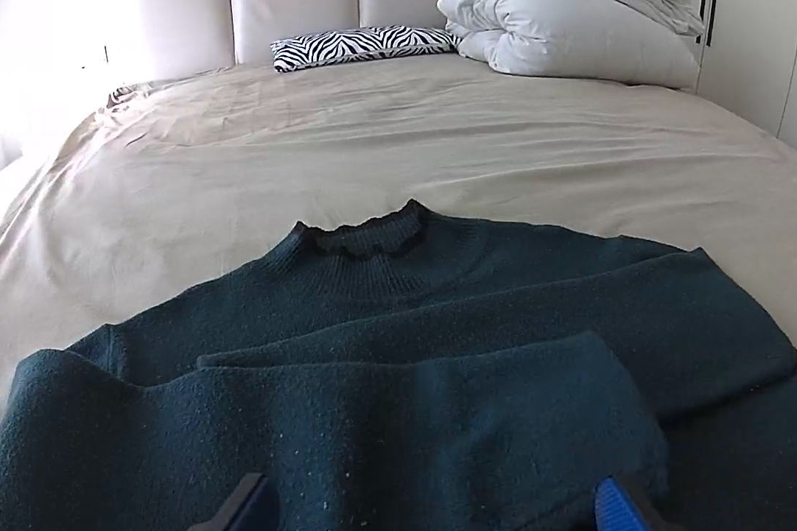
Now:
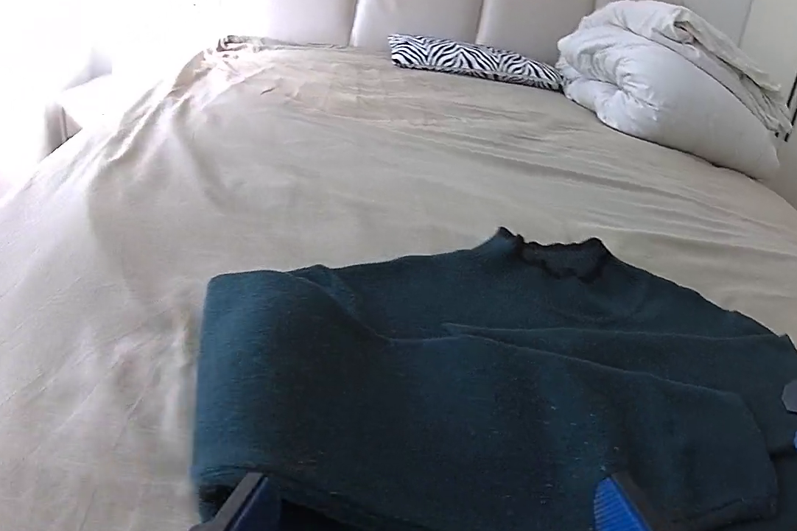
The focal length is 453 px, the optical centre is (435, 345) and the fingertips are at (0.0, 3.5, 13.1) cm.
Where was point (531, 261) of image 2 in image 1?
[330, 250]
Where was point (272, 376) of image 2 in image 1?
[15, 457]
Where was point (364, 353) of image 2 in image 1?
[113, 413]
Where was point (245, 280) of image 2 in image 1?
[25, 364]
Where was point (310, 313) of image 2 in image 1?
[61, 386]
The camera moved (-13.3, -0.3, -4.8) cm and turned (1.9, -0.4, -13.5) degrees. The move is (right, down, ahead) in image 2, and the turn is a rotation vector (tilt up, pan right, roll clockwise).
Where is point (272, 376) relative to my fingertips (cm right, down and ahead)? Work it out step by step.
In image 1: (15, 457)
Lens distortion: too large to triangulate
Depth by eye ≈ 18.4 cm
Right of the camera ≈ -6.9 cm
Down from the camera ≈ 1.3 cm
Offset = (right, down, depth) - fingertips = (-6.9, 1.3, 18.4) - (0.0, 3.5, 13.1) = (-6.9, -2.2, 5.3) cm
Between the fingers? no
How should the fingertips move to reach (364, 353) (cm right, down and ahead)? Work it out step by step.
In image 1: (113, 413)
Lens distortion: too large to triangulate
Depth by eye ≈ 22.9 cm
Right of the camera = (x - centre x) · depth / focal length = (364 - 435) · 22.9 / 453 = -3.6 cm
Down from the camera = (y - centre y) · depth / focal length = (353 - 345) · 22.9 / 453 = 0.4 cm
Offset = (right, down, depth) - fingertips = (-3.6, 0.4, 22.9) - (0.0, 3.5, 13.1) = (-3.6, -3.1, 9.8) cm
Between the fingers? no
